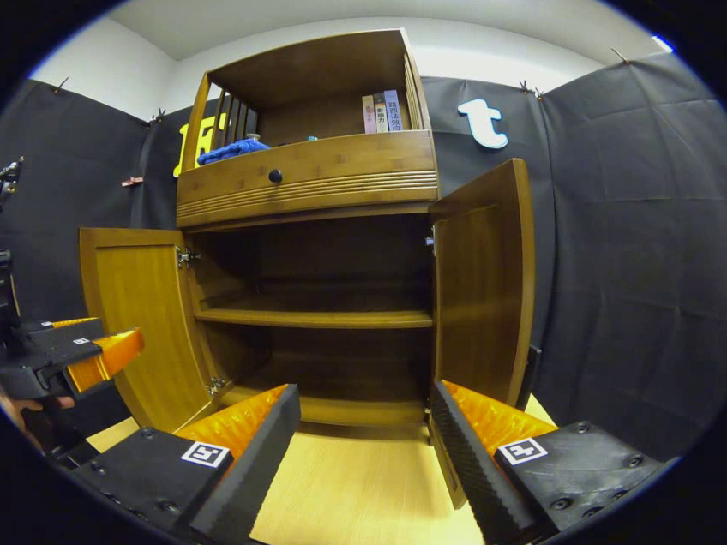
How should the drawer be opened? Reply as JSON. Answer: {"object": "drawer", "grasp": "round knob at the front", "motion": "pull straight out slowly", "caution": "avoid hitting the open doors"}
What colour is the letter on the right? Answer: Light blue and white
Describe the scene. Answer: A brown wooden cabinet stands with both lower doors open, showing bare shelves inside. A few books and a blue item sit in the open compartment at the top. Black sheeting hangs around it, and gripper jaws with orange parts reach in from the edges.
Let me know the depth of the wooden shoe cabinet at pixel (309, 181). Use centimeters. Answer: 46.0 cm
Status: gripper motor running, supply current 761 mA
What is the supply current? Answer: 761 mA
